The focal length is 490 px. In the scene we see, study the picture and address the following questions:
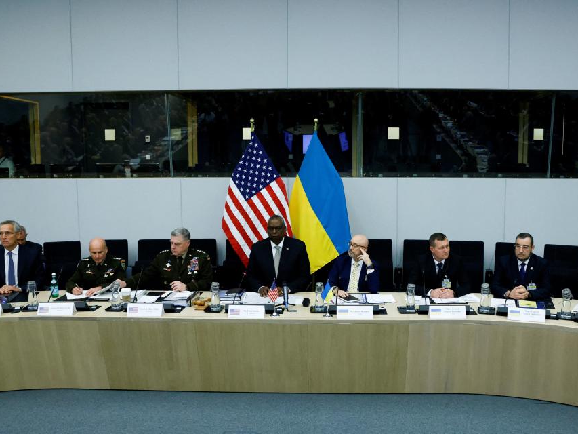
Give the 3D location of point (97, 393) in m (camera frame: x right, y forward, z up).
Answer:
(-1.46, 3.69, -1.34)

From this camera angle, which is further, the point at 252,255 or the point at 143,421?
the point at 252,255

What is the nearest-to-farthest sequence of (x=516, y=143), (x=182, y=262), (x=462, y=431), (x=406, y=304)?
(x=462, y=431), (x=406, y=304), (x=182, y=262), (x=516, y=143)

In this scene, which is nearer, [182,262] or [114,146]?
[182,262]

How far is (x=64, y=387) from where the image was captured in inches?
147

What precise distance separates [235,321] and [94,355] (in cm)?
113

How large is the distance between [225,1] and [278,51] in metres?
0.89

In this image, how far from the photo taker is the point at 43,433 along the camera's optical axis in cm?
318

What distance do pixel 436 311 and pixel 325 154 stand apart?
2.72m

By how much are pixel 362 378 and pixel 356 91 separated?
12.4 ft

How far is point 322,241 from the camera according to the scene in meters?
5.72

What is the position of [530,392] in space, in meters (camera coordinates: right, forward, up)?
(1.71, 3.51, -1.25)

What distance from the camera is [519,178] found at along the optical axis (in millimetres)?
6090

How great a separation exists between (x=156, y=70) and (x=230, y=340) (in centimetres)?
390

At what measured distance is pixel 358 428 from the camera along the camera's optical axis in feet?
10.6

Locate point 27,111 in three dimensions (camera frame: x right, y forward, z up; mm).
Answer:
(-3410, 6304, 1374)

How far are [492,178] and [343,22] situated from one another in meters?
2.64

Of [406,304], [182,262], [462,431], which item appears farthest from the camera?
[182,262]

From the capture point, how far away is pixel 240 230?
571cm

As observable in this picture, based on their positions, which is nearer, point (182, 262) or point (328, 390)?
point (328, 390)

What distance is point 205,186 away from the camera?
6218 mm

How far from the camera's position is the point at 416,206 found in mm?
6123

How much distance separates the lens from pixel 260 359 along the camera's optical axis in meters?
3.57
